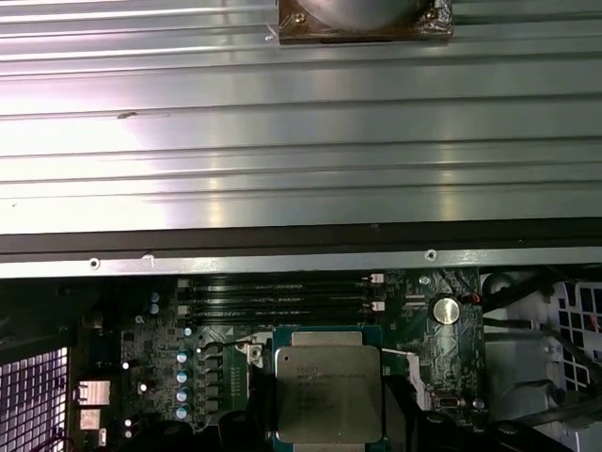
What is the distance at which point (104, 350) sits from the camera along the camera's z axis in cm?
29.0

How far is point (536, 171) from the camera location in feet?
1.081

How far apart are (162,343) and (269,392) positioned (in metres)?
0.184

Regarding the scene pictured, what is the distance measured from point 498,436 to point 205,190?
292 millimetres

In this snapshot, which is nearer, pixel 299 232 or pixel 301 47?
pixel 299 232

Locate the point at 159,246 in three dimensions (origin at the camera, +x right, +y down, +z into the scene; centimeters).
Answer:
(-5.7, 0.6, 15.2)

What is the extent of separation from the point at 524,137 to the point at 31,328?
39.8 centimetres

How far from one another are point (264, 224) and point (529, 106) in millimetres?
262

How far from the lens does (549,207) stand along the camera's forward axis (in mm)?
327

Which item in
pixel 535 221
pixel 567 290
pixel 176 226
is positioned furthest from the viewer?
pixel 176 226

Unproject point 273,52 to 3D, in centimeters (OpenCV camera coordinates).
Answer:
(-2.5, -16.8, 34.7)

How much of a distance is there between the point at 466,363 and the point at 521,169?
17.7 centimetres

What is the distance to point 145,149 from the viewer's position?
0.344 meters

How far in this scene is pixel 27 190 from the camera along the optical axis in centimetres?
34.5

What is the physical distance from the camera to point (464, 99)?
0.336 m

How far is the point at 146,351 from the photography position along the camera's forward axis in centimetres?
29.4

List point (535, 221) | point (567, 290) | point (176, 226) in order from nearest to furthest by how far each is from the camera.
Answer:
point (535, 221) < point (567, 290) < point (176, 226)

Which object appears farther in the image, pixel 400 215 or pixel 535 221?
pixel 400 215

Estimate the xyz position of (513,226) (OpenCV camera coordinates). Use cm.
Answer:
(8.5, -0.2, 14.8)

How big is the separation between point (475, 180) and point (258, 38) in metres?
0.240

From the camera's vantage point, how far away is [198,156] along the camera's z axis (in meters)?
0.342

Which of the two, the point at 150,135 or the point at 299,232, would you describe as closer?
the point at 299,232

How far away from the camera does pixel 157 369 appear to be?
29.3 cm
